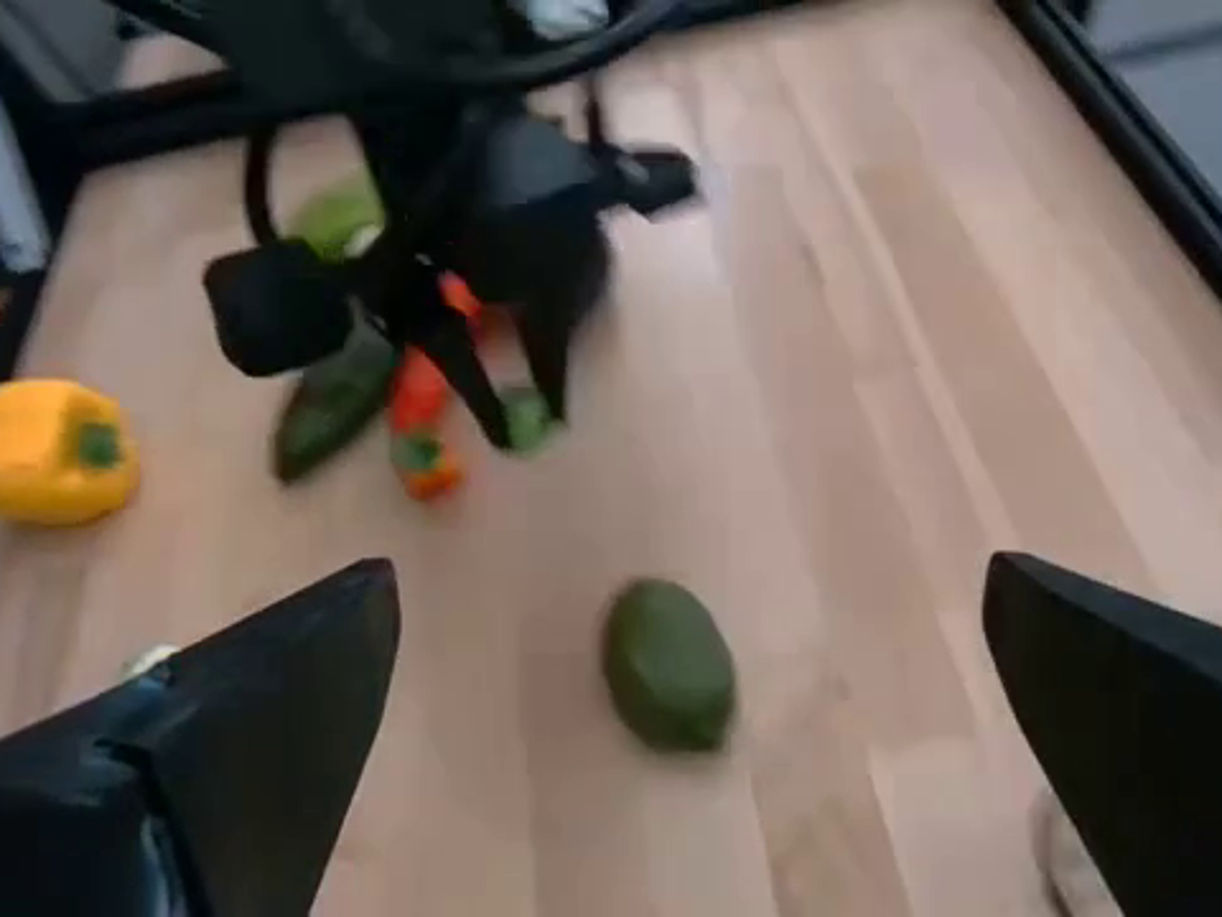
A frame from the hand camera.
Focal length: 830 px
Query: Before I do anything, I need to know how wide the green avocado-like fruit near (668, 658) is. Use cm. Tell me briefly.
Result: About 5.1cm.
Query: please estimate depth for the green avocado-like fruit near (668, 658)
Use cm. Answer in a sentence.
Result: It's about 32.6cm away.
